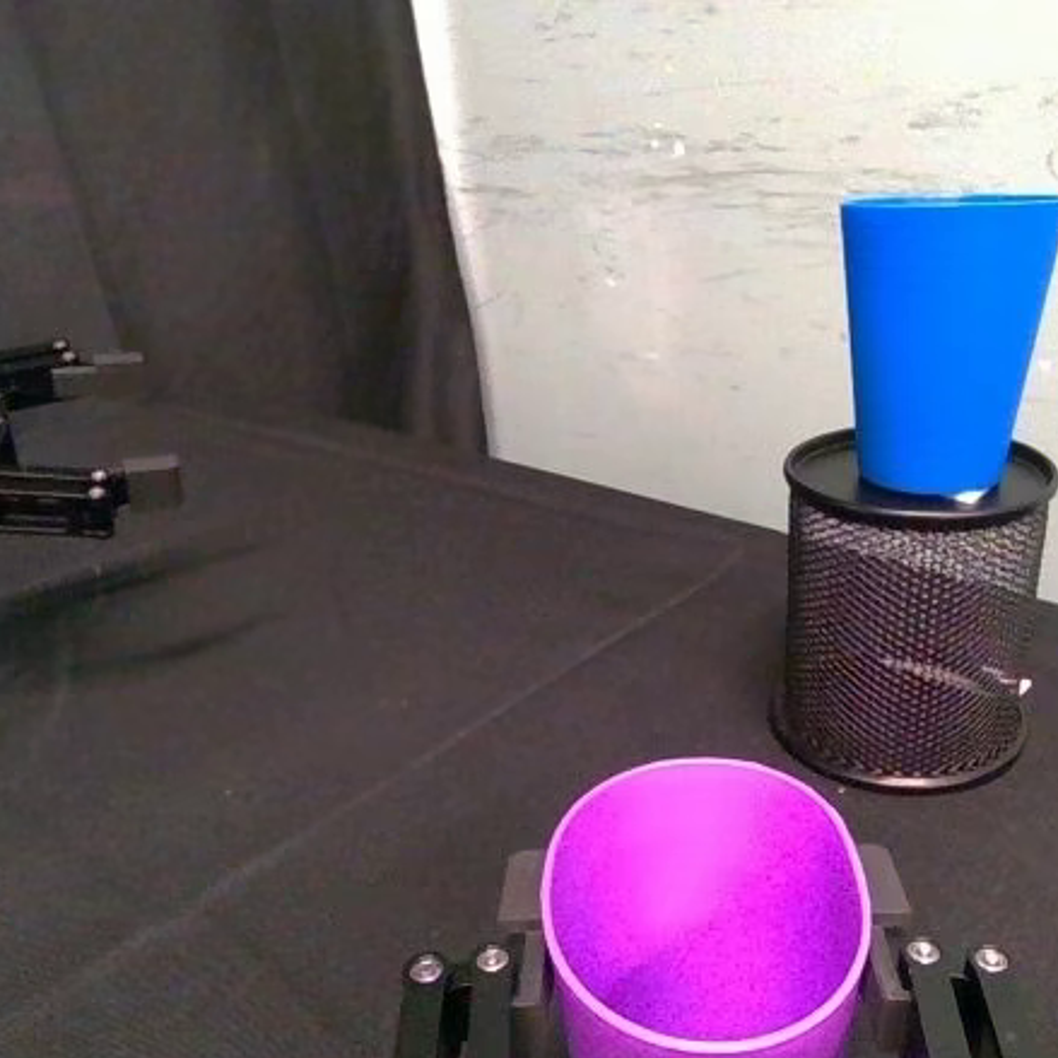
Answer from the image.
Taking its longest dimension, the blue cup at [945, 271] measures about 84 millimeters.
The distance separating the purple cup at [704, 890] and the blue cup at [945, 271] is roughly 174 millimeters.
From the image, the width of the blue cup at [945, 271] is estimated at 50 millimeters.
